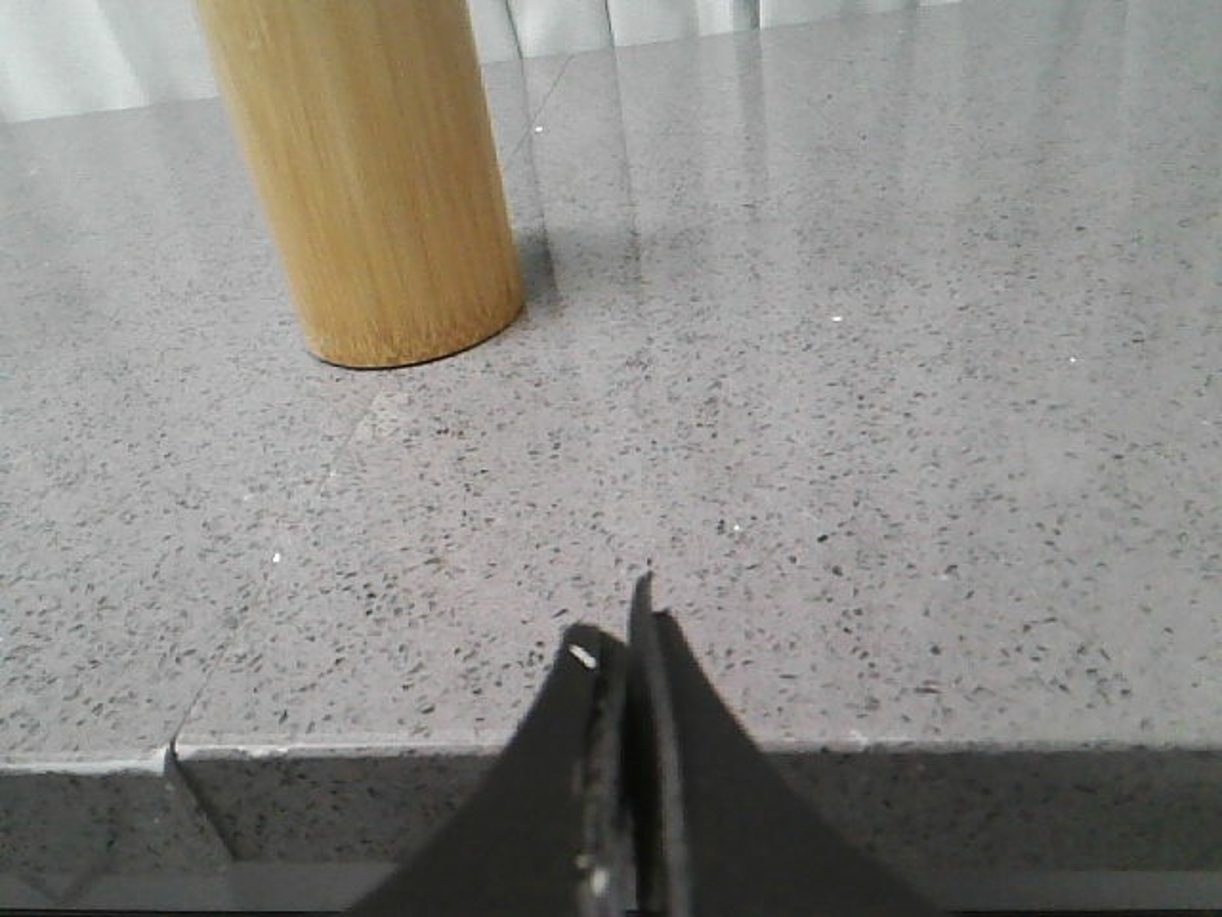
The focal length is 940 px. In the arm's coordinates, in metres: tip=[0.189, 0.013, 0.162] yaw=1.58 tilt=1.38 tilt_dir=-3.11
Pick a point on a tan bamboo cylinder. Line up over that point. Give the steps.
Tan bamboo cylinder: pixel (354, 96)
Going straight down, the gripper lands: below the picture
Gap right in the picture ≈ -0.069 m
Gap up in the picture ≈ 0.199 m
Picture right, in the arm's axes = (cos(yaw), sin(yaw)) = (cos(1.58), sin(1.58)) = (-0.009, 1.000)
Picture up, in the arm's axes = (-sin(yaw), cos(yaw)) = (-1.000, -0.009)
Move = gap right × picture right + gap up × picture up = -0.069 × (-0.009, 1.000) + 0.199 × (-1.000, -0.009) = (-0.198, -0.071) m
New position = tip + move = (0.189, 0.013) + (-0.198, -0.071) = (-0.009, -0.058) m
Distance to move = √((-0.198)² + (-0.071)²) = 0.210 m
Lined up before the move (within 0.02 m)? 0.210 ≥ 0.02, so no
